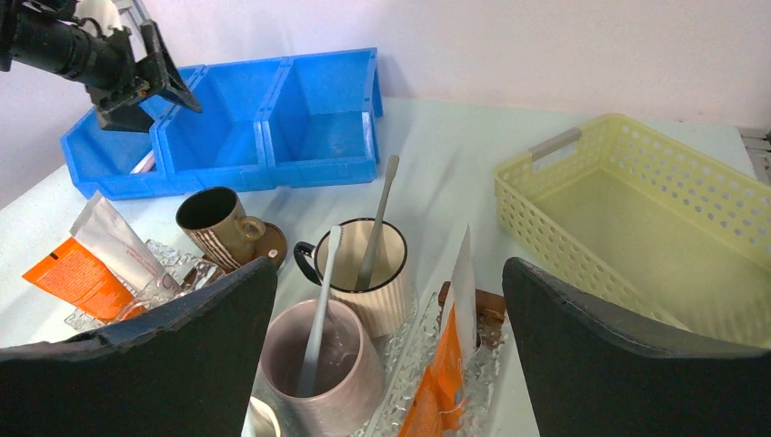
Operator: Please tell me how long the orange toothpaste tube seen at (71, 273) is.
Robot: Estimated 3.0 inches.
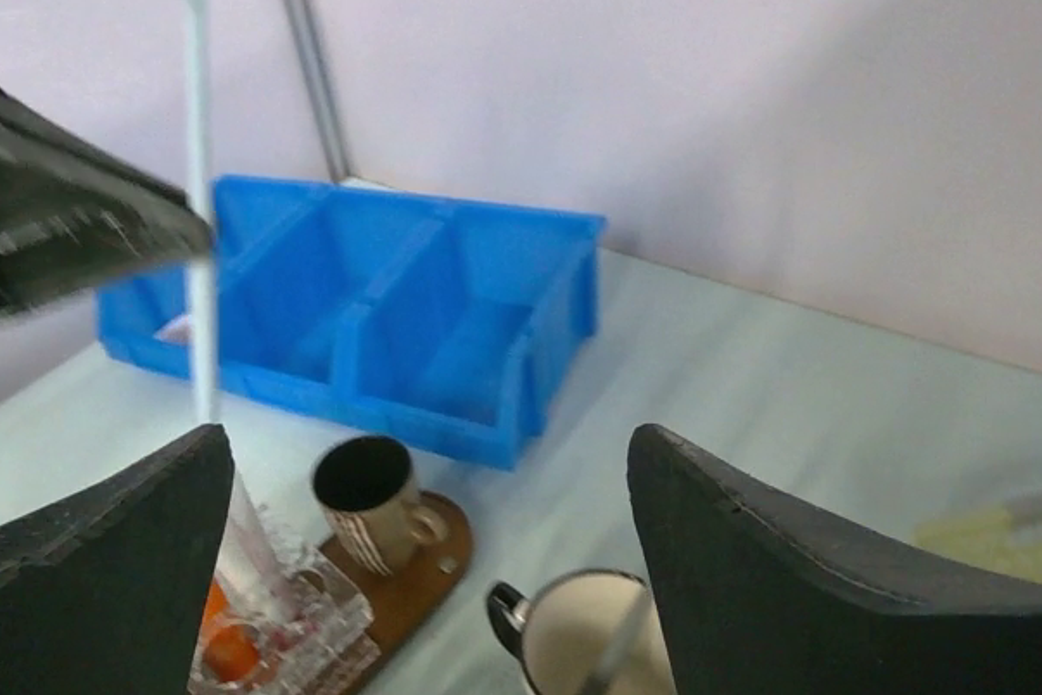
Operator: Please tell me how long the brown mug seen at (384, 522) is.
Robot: Estimated 3.6 inches.
